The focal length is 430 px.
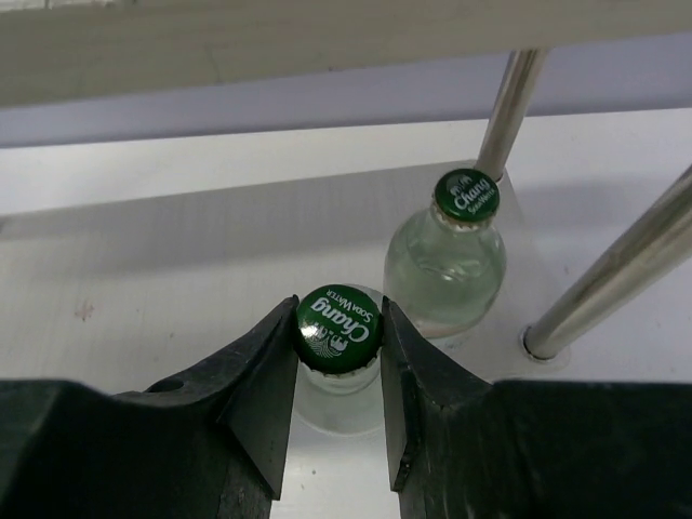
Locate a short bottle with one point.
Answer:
(337, 338)

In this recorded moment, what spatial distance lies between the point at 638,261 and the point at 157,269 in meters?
0.335

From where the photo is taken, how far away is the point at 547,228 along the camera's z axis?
0.432 m

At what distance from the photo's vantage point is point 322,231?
365mm

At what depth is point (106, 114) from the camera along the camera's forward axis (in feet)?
1.568

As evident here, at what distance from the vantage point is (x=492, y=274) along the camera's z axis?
207 millimetres

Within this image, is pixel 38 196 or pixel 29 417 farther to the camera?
pixel 38 196

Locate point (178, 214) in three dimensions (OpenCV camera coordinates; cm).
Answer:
(-15.7, -3.8, 37.9)

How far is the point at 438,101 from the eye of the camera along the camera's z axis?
18.94 inches

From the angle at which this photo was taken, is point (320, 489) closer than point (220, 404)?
No

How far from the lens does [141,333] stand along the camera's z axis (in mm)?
328

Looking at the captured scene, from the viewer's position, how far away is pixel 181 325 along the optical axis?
12.97 inches

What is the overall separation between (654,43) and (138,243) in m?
0.544

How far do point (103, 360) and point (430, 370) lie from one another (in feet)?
1.040

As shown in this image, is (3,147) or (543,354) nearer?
(543,354)

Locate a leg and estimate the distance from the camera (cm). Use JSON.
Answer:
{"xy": [606, 265], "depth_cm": 20.2}

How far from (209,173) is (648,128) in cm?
51.5

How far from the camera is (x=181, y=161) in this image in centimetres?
49.2

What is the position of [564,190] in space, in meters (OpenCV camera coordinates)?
(0.226, -0.071, 0.454)
